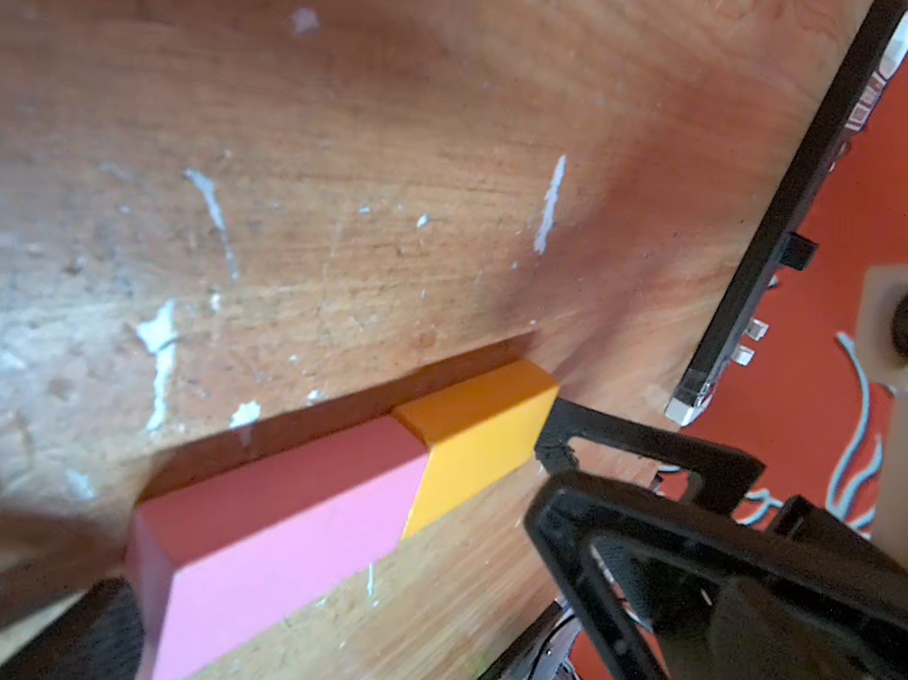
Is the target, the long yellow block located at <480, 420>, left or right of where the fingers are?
Pretty sure it's right.
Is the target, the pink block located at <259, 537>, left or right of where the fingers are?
Pretty sure it's left.
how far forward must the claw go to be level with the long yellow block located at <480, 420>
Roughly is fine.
Close to 0.05 meters.
